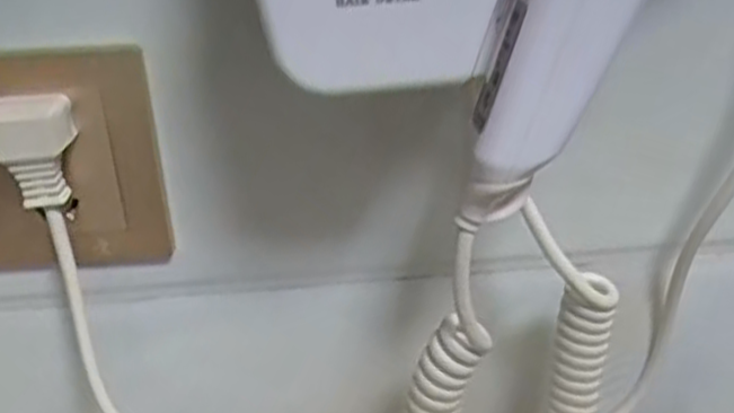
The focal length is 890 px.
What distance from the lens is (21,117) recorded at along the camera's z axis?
12.68 inches

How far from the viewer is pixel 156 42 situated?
348mm

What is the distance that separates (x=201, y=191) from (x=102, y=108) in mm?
51

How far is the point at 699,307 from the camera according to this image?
39.2 centimetres

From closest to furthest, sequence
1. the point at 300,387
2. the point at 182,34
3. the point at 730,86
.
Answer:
the point at 730,86, the point at 182,34, the point at 300,387

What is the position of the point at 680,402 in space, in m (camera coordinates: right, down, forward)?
(0.145, 0.091, 0.407)

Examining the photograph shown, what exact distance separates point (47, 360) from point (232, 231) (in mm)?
107

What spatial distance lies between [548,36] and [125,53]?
0.499 ft

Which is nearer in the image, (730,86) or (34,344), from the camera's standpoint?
(730,86)

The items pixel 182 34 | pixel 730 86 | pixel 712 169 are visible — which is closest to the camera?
pixel 730 86

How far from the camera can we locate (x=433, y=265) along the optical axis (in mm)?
371

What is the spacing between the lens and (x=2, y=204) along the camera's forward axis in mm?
357

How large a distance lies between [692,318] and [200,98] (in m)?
0.235

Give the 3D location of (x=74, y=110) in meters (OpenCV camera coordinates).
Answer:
(-0.111, -0.036, 0.339)

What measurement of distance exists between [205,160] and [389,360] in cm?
12.6

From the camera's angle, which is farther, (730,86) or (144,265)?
(144,265)

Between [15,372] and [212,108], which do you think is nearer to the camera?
[212,108]

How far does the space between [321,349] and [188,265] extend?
76mm

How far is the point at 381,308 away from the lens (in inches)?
15.31

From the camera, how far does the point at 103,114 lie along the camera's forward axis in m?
0.340

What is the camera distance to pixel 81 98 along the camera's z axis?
13.27 inches

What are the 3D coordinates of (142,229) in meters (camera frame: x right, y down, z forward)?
(-0.092, 0.009, 0.364)

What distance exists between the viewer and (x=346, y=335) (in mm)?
401
